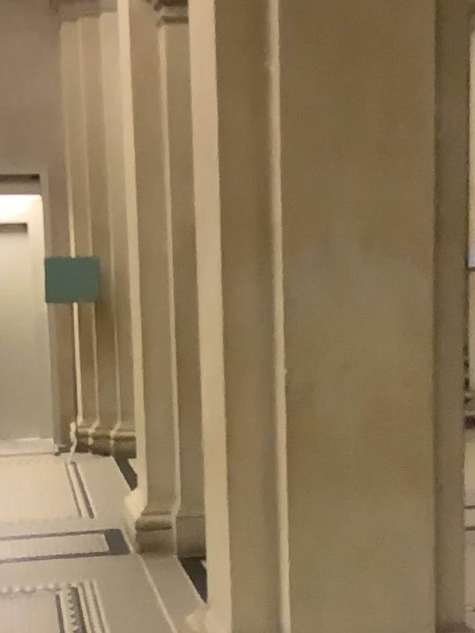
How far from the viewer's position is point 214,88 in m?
4.01

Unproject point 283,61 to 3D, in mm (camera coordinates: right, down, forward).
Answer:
(152, -843, 3800)

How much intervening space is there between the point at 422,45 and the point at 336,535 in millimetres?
1688

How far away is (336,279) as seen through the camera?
384 centimetres

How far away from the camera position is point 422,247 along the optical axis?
3.90m

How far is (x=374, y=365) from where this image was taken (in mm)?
3879

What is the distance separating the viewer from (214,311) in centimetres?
404

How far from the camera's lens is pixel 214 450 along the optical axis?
13.4 ft

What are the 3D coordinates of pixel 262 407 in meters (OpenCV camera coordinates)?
(0.09, 0.32, 3.93)

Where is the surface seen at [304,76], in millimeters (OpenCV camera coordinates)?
(223, -791, 3803)

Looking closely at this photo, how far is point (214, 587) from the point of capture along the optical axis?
4.09 m

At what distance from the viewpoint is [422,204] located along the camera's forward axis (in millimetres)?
3888

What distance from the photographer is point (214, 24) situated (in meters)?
4.00
